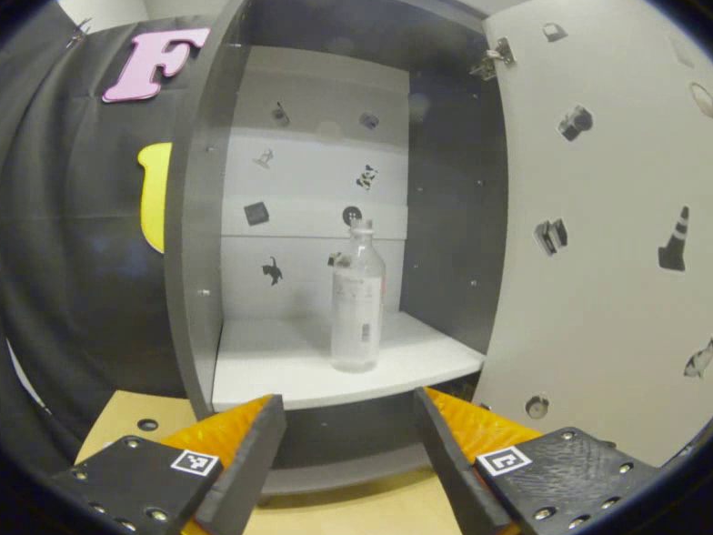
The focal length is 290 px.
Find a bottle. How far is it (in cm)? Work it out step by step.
Location: (360, 267)
Edge pixels: (333, 293), (382, 296)
Size in the image = sqrt((382 - 333)^2 + (296 - 293)^2) = 49 px
Physical size ≈ 5.6 cm
Depth = focal length * physical size / size in the image = 290 * 5.6 / 49 = 33.1 cm
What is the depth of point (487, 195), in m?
0.368
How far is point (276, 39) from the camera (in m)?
0.412
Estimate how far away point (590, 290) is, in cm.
20.7
